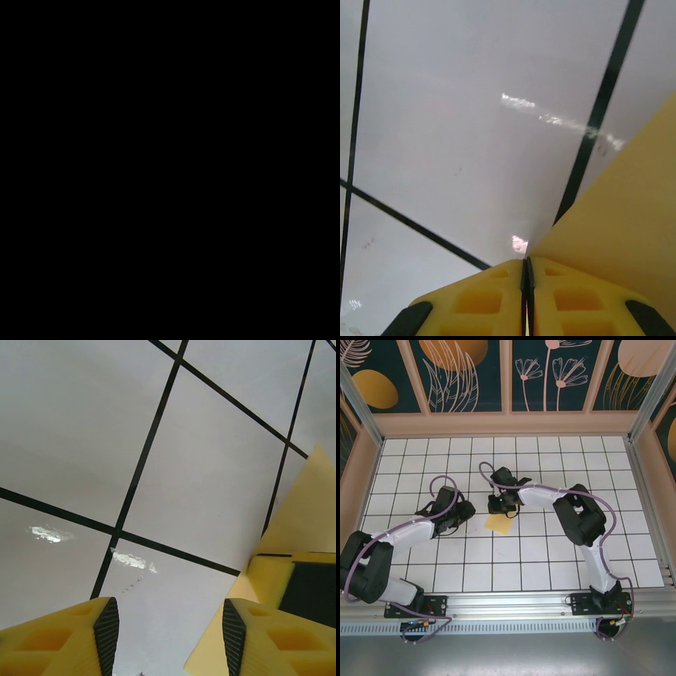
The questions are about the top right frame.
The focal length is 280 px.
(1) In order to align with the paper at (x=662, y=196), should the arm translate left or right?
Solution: right
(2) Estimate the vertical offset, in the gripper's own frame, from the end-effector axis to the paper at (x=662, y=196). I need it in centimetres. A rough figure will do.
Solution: 3 centimetres up
